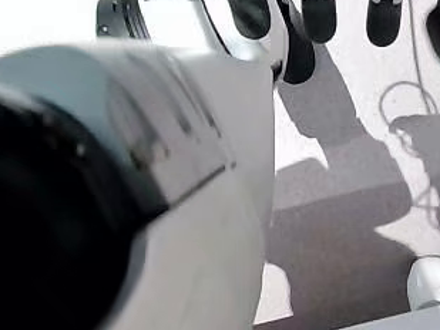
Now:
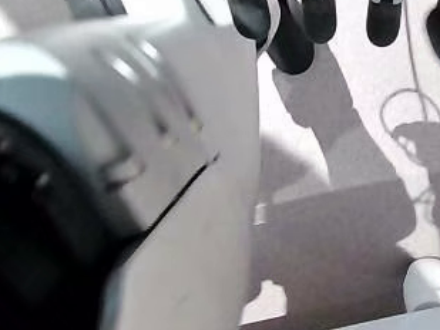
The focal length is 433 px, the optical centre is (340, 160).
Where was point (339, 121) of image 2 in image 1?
[342, 126]
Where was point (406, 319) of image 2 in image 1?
[410, 317]
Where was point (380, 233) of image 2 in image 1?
[383, 234]
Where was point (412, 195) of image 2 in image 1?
[414, 197]
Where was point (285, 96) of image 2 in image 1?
[288, 102]
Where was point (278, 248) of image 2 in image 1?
[284, 250]
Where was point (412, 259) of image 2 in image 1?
[414, 258]
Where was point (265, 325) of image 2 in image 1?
[275, 325]
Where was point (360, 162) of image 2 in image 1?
[363, 166]
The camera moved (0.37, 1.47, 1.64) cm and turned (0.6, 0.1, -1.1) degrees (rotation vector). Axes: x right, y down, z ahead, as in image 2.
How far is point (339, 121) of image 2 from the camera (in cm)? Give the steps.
Same point in image 1: (342, 126)
Lens distortion: small
With the camera's turn undone = (342, 126) rotated by (-0.6, -0.1, 1.1) degrees = (342, 131)
Shift in y = 131 - 121 = 10 px
Pixels from centre = 131 - 160 = -29 px
Depth = (focal length * move down - pixels from centre * move ahead) / shift = (433 * 1.47 - (-29) * 1.64) / 10 = (636.51 - (-47.56)) / 10 = 684.07 / 10 = 68.4 cm
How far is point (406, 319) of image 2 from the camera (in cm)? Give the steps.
Same point in image 1: (410, 317)
Lens distortion: small
With the camera's turn undone = (410, 317) rotated by (-0.6, -0.1, 1.1) degrees = (406, 323)
Shift in y = 323 - 319 = 4 px, too small to triangulate
Depth ~ 65.8 cm
